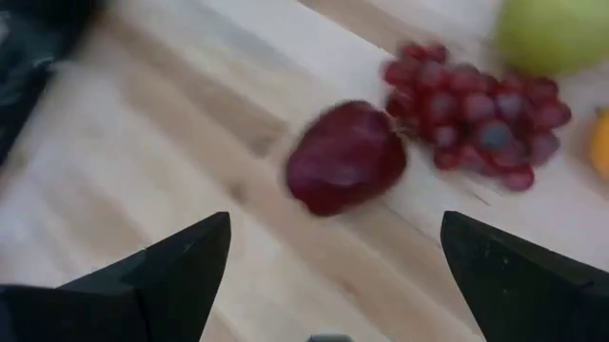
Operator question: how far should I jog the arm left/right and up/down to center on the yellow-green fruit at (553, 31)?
Right by 121 mm, then up by 69 mm

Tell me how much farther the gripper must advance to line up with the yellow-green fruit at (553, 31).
About 82 mm

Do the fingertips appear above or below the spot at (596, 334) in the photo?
Above

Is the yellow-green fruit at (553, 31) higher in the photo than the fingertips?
Yes

